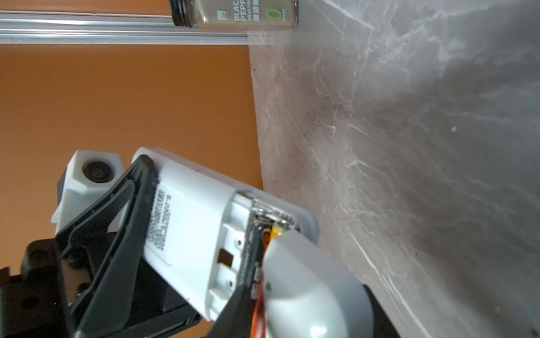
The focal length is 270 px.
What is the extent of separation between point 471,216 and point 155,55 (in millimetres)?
688

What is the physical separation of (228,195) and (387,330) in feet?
0.23

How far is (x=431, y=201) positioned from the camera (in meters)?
0.10

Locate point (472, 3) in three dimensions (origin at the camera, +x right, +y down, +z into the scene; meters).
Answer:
(0.060, -0.046, 0.069)

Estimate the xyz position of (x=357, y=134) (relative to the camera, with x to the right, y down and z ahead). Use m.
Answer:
(0.051, -0.019, 0.150)

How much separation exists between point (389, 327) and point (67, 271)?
165 mm

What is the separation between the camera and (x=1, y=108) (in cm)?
58.1

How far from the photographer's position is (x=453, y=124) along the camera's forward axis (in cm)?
8.2

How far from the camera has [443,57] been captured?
8.2 centimetres

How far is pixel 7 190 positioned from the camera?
1.886 ft

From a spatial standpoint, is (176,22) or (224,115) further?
(224,115)

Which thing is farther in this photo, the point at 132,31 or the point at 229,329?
the point at 132,31

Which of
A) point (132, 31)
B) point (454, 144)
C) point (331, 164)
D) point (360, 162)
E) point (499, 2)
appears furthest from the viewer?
point (132, 31)

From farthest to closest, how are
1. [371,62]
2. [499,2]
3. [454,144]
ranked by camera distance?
1. [371,62]
2. [454,144]
3. [499,2]

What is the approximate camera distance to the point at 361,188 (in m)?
0.15

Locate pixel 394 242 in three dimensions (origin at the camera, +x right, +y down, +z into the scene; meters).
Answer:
(0.060, 0.032, 0.125)

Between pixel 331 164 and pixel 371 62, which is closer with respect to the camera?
pixel 371 62

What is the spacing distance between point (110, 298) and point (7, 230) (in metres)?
0.59

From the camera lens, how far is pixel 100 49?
2.014 ft

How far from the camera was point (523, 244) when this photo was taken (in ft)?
0.21

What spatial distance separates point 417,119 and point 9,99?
0.75 metres

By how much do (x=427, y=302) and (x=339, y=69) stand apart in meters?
0.12

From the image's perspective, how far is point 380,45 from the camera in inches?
4.58
